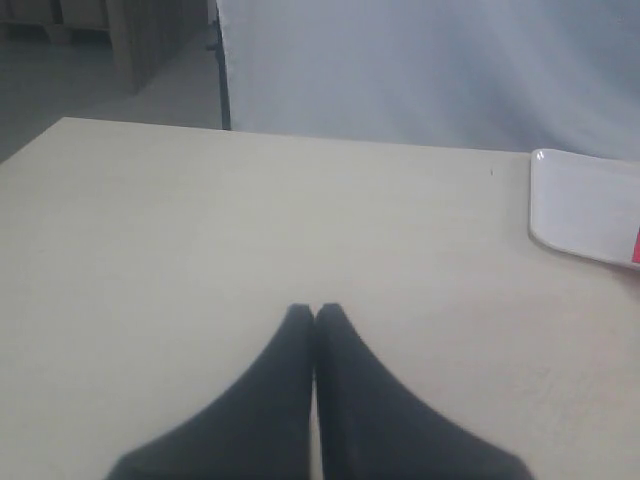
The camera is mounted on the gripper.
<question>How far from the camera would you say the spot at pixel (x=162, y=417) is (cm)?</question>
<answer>Maybe 30.2 centimetres.</answer>
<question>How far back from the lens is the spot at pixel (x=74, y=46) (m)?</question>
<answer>I'd say 3.067 metres.</answer>
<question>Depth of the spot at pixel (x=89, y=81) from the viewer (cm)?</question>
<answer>About 258.0 centimetres.</answer>
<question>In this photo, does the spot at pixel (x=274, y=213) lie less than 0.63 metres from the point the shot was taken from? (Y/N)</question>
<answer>Y</answer>
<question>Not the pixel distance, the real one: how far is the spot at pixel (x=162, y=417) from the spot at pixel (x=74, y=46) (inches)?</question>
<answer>Roughly 130.7 inches in a straight line.</answer>
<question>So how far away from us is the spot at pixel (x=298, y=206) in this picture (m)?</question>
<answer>0.513 metres from the camera.</answer>
